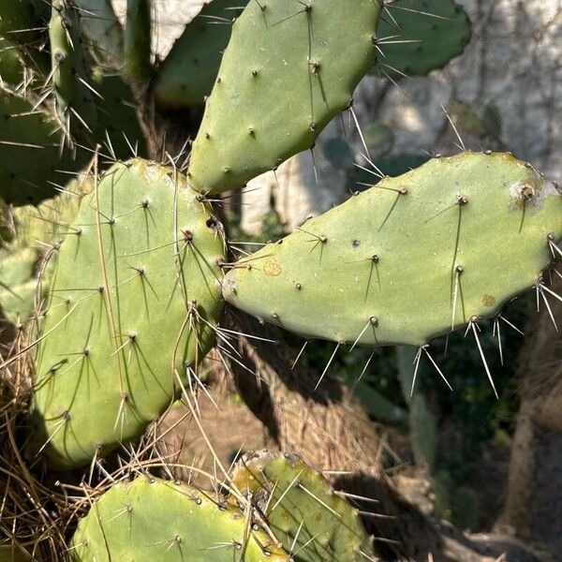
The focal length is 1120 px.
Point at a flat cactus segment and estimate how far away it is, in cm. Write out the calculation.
Location: (124, 311)
Edge pixels: (73, 465), (171, 170)
Size in the image = √((171 - 73)² + (465 - 170)²) = 311 px
Physical size ≈ 27.0 cm
Distance from the camera = focal length · physical size / size in the image = 1120 · 27.0 / 311 = 97.2 cm
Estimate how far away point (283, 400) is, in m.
1.28
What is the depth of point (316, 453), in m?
1.27
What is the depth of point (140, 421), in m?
0.99
